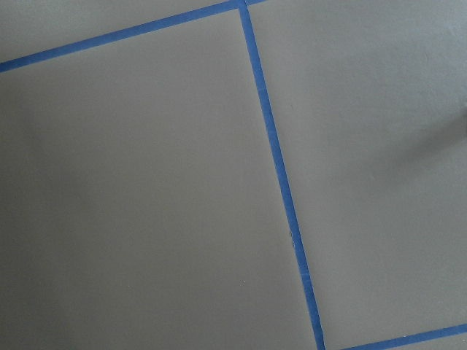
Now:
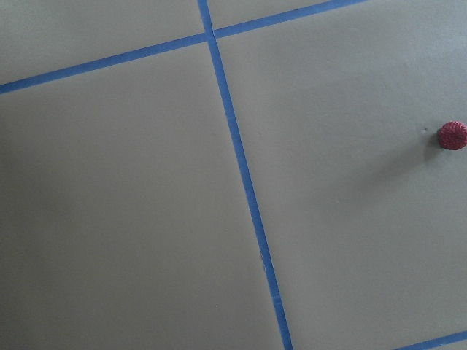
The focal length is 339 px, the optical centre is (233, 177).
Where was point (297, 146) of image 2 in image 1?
[330, 119]
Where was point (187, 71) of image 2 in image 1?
[216, 40]
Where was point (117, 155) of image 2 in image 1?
[145, 127]
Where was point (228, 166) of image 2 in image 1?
[258, 139]
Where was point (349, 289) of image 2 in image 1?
[381, 269]
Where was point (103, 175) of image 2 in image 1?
[131, 147]
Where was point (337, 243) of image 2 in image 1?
[370, 221]
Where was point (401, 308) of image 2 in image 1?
[436, 290]
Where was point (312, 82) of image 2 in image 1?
[348, 50]
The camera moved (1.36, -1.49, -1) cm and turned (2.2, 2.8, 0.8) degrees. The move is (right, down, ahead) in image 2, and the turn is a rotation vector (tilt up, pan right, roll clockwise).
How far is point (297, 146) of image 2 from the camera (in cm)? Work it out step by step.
In image 1: (330, 119)
Lens distortion: small
With the camera's turn undone = (330, 119) rotated by (-2.2, -2.8, -0.8) degrees = (311, 132)
Shift in x = 311 − 297 = 14 px
Pixels from centre = 311 − 233 = 78 px
Depth = (focal length × move right − pixels from centre × move ahead) ÷ shift = (339 × 1.36 − 78 × (-1)) ÷ 14 = (461.04 − (-78)) ÷ 14 = 539.04 ÷ 14 = 38.5 cm
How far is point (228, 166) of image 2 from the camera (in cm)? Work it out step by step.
In image 1: (258, 139)
Lens distortion: small
With the camera's turn undone = (258, 139) rotated by (-2.2, -2.8, -0.8) degrees = (241, 152)
Shift in y = 152 − 166 = -14 px
Pixels from centre = 152 − 177 = -25 px
Depth = (focal length × move down − pixels from centre × move ahead) ÷ shift = (339 × (-1.49) − (-25) × (-1)) ÷ (-14) = (-505.11 − 25) ÷ (-14) = -530.11 ÷ (-14) = 37.9 cm
